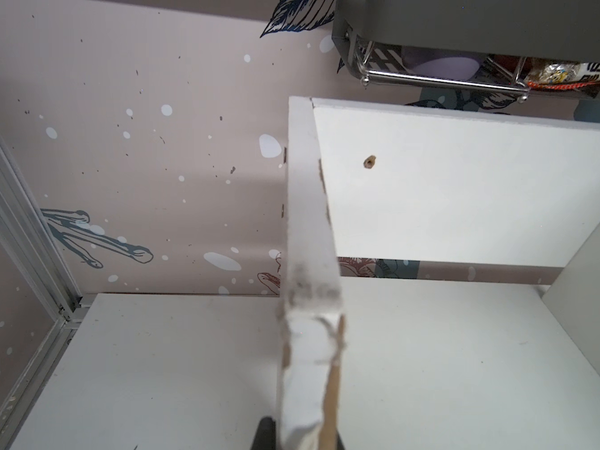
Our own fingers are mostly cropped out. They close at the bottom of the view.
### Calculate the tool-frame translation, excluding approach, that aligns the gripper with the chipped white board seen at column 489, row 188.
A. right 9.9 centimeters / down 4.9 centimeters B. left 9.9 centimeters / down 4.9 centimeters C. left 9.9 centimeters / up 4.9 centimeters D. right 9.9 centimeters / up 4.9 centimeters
D

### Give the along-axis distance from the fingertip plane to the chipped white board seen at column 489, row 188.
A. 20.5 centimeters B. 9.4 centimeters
B

